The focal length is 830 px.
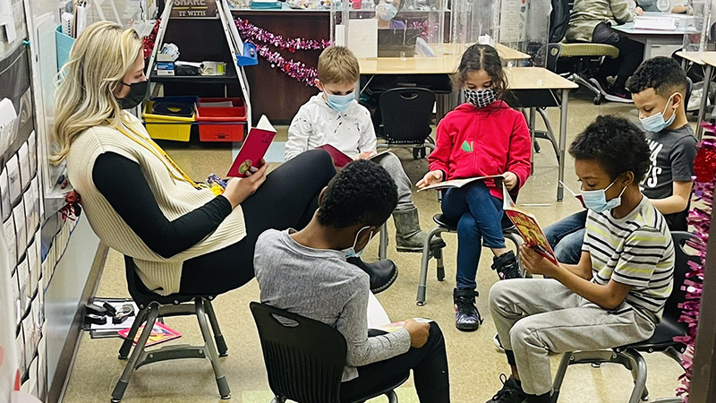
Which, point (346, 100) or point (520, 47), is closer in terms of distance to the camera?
point (346, 100)

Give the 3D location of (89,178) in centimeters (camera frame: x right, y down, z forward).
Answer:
(-77, -7, 239)

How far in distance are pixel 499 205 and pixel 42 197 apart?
1761 mm

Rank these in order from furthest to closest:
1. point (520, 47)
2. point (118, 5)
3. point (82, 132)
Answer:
1. point (520, 47)
2. point (118, 5)
3. point (82, 132)

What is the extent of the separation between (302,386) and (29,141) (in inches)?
35.6

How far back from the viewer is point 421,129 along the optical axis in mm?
4512

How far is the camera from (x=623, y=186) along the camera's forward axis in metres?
2.26

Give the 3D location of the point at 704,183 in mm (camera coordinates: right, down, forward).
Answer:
(650, -34, 1560)

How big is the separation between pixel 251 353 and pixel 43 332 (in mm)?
916

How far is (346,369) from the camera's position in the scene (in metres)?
1.96

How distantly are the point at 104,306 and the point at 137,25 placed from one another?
2059 mm

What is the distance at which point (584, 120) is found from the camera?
6754mm

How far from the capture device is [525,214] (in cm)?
224

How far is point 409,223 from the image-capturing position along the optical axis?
3.58 metres

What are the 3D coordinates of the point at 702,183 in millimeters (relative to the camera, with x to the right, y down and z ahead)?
(644, -34, 1557)

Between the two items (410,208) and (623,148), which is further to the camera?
(410,208)

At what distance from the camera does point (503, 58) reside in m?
5.18

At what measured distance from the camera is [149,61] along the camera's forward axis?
5.25 m

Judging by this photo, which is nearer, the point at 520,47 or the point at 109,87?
the point at 109,87

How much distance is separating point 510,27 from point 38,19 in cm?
384

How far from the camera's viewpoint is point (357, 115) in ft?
11.8

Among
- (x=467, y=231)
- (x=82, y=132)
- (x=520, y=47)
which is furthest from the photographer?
(x=520, y=47)

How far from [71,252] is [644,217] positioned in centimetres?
193
